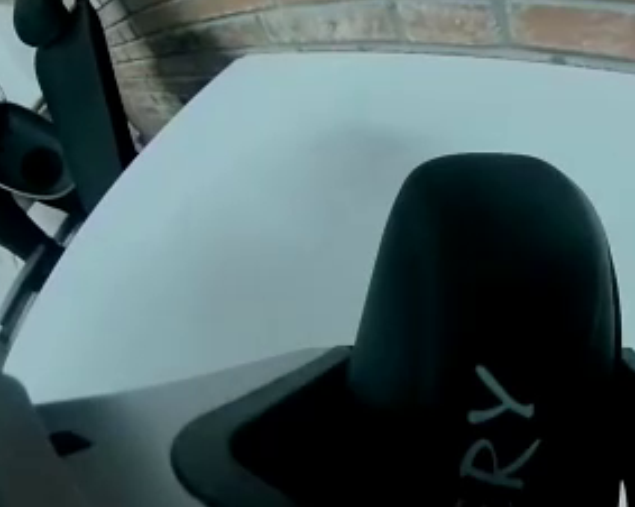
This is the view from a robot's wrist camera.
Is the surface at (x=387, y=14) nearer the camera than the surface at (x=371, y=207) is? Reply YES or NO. NO
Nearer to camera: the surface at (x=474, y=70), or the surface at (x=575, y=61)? the surface at (x=575, y=61)
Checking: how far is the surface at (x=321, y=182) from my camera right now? 12.0 inches
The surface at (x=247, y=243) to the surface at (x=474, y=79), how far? 10.2 inches
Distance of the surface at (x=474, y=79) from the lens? 10.8 inches
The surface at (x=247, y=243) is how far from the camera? 12.4 inches
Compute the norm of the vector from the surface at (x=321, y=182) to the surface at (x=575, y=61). 10.5 inches
